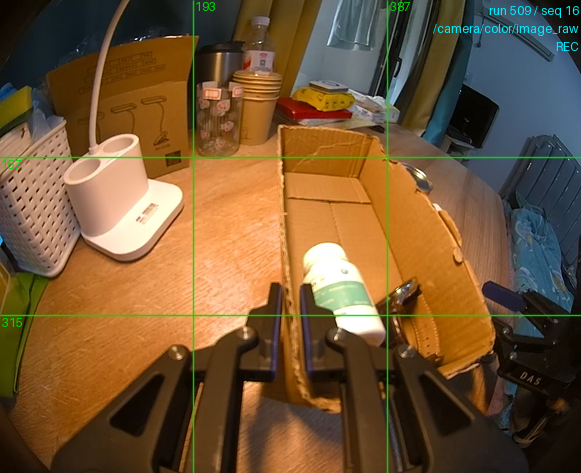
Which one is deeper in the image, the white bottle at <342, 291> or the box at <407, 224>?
the box

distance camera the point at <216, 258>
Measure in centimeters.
18.1 cm

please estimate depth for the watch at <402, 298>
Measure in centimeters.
12.7 cm

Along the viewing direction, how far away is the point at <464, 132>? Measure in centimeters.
122.9 cm

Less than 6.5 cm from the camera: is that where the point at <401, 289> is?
no

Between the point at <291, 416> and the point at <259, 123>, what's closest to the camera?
the point at <291, 416>

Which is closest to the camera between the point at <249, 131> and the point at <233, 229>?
the point at <233, 229>

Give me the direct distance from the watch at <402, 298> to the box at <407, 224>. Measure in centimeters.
8.7 cm

